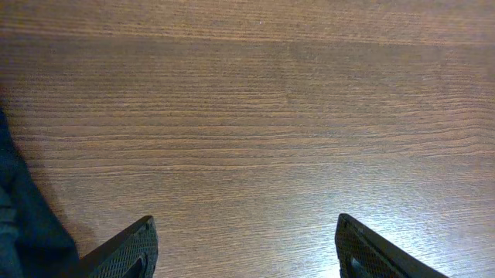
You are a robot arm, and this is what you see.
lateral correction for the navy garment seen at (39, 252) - Left.
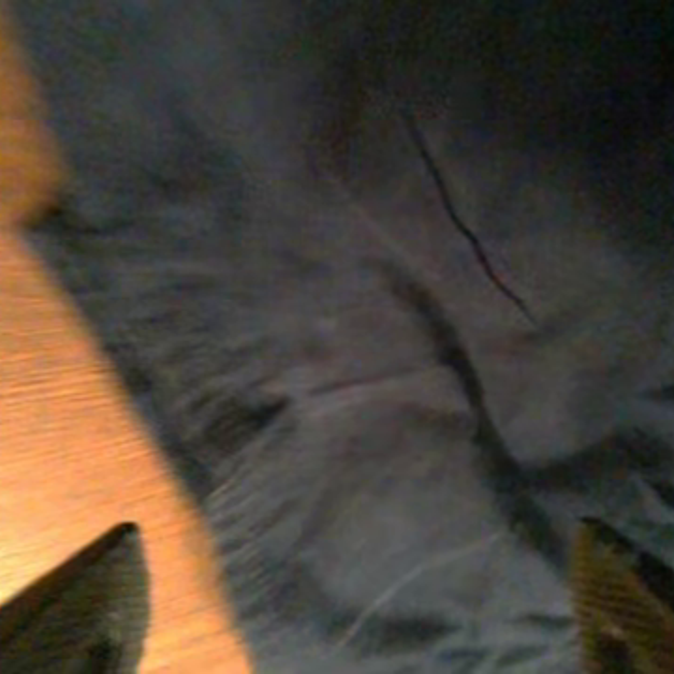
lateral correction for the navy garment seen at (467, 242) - Right.
